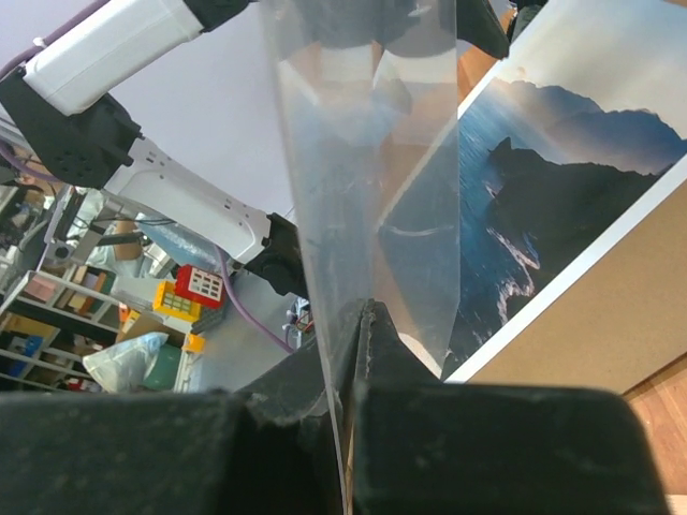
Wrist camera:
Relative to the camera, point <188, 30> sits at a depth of 40.5 cm.
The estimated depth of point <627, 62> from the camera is 40.7 cm.
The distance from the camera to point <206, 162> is 90.8 cm.
